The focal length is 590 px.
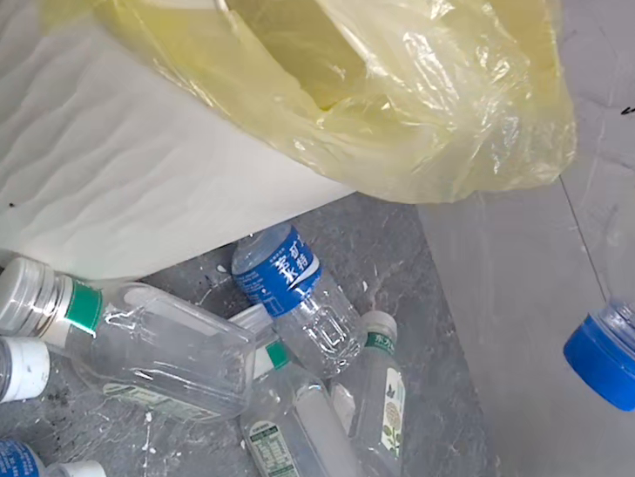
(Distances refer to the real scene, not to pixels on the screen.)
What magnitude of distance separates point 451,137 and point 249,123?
2.72 inches

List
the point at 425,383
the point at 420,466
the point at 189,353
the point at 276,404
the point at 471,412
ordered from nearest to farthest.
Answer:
the point at 189,353, the point at 276,404, the point at 420,466, the point at 425,383, the point at 471,412

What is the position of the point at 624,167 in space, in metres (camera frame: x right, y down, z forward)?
(0.373, -0.081, 0.704)

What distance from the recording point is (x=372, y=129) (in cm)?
18.0

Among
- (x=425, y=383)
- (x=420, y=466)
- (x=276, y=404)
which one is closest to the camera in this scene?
(x=276, y=404)

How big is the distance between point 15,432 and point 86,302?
0.256 feet

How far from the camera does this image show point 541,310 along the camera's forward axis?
778 mm

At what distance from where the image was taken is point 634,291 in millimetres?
189

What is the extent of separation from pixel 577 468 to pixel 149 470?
1.992 ft

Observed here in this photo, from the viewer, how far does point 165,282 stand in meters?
0.45

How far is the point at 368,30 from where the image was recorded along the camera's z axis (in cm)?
16.4

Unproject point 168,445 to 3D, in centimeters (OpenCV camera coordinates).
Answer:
(-10.2, 13.2, 40.6)

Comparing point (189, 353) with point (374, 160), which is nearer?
point (374, 160)

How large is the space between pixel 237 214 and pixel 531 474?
693mm

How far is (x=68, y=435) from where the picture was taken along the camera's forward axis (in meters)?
0.36

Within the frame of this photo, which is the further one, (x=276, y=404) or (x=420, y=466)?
(x=420, y=466)

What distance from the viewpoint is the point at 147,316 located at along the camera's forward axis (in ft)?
1.18

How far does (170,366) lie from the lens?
357mm

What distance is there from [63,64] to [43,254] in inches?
5.33

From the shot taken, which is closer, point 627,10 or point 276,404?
point 276,404

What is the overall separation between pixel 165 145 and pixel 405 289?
51.5cm

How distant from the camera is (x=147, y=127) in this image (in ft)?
0.76

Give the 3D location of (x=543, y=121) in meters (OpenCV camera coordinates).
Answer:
(0.085, -0.041, 0.219)
